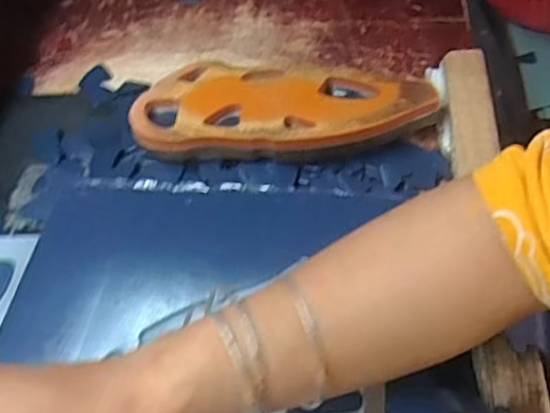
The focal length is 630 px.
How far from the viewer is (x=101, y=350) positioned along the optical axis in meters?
0.39

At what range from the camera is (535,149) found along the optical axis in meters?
0.29

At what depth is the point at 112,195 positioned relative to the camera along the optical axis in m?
0.46

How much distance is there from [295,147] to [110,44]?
0.27 m

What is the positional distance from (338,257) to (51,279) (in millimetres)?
208

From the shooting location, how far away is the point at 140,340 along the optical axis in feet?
1.28

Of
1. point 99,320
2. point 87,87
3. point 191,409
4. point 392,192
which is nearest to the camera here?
point 191,409

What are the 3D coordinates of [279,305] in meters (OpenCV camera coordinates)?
(0.003, 0.043, 0.282)

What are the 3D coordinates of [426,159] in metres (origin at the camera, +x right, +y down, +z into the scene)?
(0.120, -0.038, 0.488)

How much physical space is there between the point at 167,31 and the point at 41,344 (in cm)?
34.8

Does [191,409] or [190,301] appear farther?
[190,301]

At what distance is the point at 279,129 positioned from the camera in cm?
47.2

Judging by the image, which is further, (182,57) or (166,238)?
(182,57)

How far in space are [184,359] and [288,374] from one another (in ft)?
0.15

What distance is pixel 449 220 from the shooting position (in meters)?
0.29

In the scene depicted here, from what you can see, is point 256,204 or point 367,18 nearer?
point 256,204

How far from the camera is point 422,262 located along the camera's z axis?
281 millimetres

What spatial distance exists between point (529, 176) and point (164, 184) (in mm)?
261

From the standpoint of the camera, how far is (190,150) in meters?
0.48

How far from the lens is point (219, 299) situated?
0.40 metres

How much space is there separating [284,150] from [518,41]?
0.60 meters

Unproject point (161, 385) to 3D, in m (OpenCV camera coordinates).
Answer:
(-0.041, 0.066, 0.252)

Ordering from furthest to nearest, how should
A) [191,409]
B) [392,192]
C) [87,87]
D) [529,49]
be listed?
[529,49] → [87,87] → [392,192] → [191,409]
